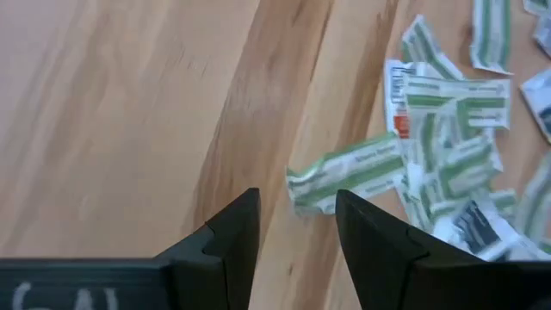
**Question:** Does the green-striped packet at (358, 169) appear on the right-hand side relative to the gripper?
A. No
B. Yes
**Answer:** B

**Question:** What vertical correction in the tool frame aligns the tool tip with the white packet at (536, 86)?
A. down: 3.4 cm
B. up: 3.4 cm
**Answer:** B

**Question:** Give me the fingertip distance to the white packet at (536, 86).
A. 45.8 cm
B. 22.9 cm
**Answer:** B

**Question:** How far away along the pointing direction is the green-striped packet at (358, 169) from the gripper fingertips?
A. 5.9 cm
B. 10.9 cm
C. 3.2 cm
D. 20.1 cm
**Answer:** A

